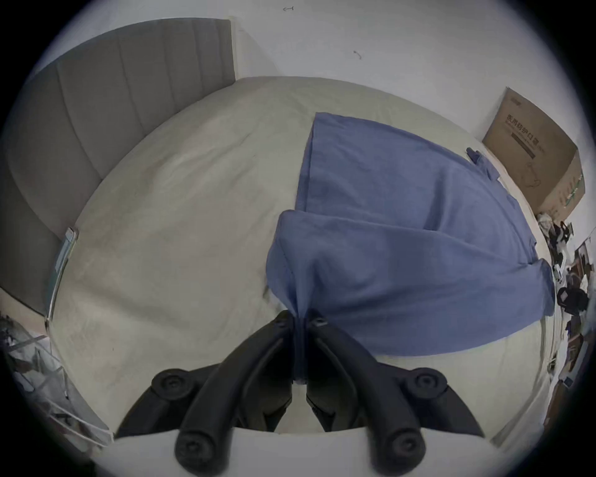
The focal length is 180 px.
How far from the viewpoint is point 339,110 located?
0.317 metres

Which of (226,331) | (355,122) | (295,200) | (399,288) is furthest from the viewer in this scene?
(355,122)

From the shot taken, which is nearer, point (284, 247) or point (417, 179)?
point (284, 247)

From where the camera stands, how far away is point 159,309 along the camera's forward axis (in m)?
0.106

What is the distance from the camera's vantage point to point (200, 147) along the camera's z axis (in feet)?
0.727

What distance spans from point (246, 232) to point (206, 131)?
24.7 centimetres

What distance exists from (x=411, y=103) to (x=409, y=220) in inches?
33.31

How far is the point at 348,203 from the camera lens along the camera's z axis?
0.166 metres

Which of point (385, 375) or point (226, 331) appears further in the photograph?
point (226, 331)

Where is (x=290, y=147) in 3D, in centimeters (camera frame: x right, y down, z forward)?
(-1.1, -12.3, 21.6)

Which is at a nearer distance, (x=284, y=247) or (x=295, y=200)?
(x=284, y=247)

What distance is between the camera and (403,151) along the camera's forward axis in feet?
0.771

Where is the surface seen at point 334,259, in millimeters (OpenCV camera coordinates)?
(27, 15, 132)

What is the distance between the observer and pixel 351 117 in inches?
11.25

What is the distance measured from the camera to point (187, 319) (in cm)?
10.6

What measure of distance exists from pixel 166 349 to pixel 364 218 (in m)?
0.203

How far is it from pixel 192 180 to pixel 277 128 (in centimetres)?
15.7

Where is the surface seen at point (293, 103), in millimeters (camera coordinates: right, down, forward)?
(-10, -313, 328)

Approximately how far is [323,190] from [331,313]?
11.7 cm

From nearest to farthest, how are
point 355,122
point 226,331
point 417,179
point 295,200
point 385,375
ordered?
point 385,375, point 226,331, point 295,200, point 417,179, point 355,122

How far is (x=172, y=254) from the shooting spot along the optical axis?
13.2 cm

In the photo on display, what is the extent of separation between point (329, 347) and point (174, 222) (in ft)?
0.568

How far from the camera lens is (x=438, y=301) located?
12.1 centimetres
